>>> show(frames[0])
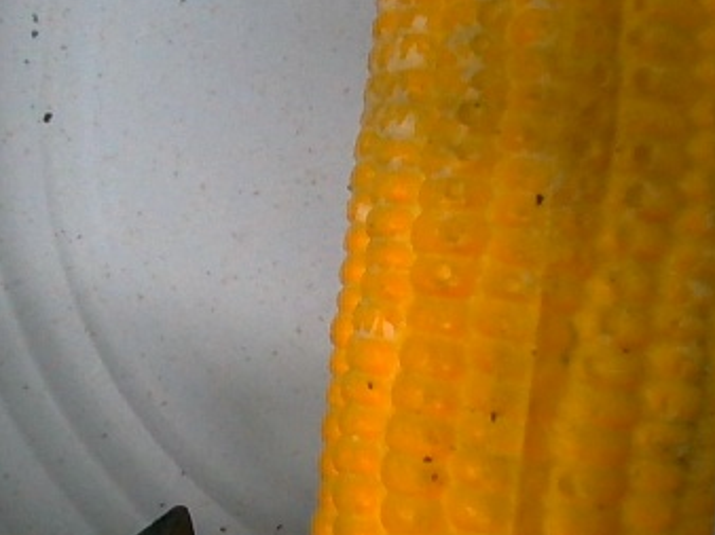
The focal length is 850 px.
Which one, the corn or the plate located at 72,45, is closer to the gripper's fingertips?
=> The corn
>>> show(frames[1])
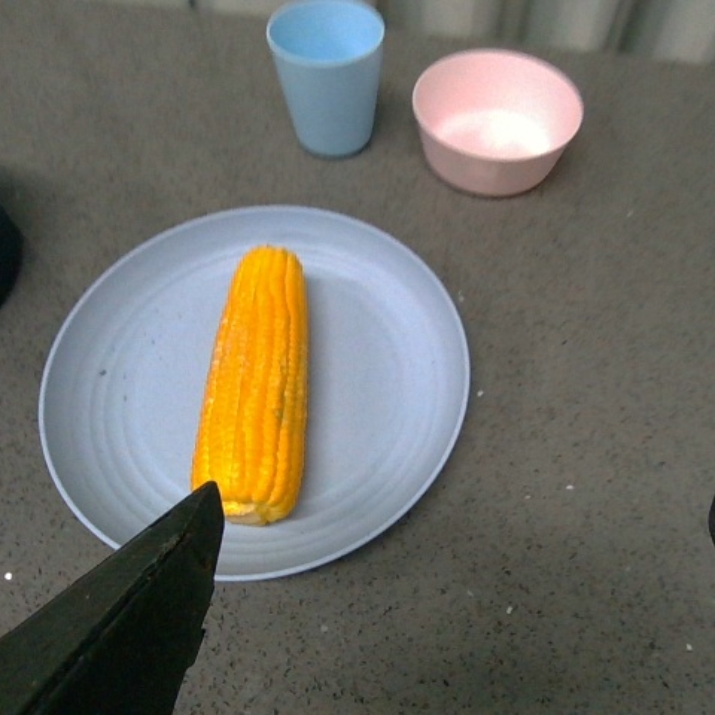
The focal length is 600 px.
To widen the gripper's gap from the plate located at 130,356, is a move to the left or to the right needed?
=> Right
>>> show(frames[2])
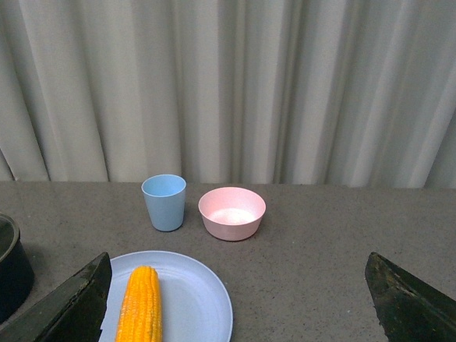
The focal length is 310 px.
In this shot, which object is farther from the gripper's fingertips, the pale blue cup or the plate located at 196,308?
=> The pale blue cup
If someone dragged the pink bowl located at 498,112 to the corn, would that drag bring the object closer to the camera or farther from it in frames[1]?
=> Closer
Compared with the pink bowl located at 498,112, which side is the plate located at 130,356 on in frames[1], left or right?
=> Left
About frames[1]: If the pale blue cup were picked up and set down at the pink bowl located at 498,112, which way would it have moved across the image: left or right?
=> Right
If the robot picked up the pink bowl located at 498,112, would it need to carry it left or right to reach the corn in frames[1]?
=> Left
